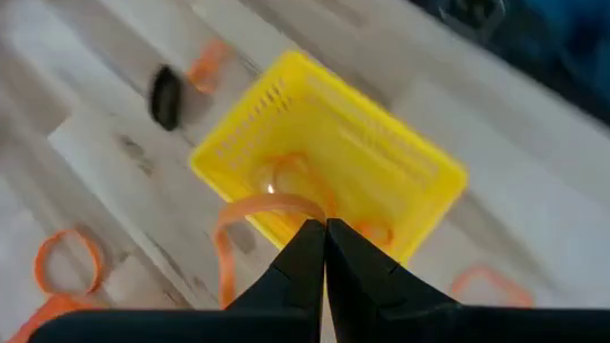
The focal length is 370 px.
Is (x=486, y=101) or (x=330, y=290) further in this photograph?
(x=486, y=101)

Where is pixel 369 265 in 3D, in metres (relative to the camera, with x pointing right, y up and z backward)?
(0.013, -0.019, -0.074)

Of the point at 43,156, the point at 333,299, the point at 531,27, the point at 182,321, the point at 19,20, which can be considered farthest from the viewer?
the point at 19,20

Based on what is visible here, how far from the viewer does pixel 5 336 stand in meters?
0.289

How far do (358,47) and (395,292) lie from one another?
287mm

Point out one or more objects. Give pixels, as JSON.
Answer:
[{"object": "thin orange rubber band", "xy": [263, 202]}]

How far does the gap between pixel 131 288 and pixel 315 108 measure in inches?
8.24

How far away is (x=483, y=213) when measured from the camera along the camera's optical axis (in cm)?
27.5

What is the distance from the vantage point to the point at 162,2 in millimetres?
352

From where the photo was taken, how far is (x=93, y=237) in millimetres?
301

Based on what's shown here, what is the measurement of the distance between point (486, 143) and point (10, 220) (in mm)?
411

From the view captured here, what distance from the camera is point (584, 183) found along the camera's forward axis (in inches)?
10.71

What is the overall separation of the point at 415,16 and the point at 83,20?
1.055 ft

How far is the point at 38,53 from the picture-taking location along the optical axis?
35.4 centimetres

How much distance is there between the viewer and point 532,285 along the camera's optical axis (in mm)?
259

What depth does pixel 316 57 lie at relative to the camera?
0.320m

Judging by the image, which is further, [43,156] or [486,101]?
[43,156]

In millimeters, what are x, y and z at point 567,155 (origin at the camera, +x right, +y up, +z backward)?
(197, 12, -278)
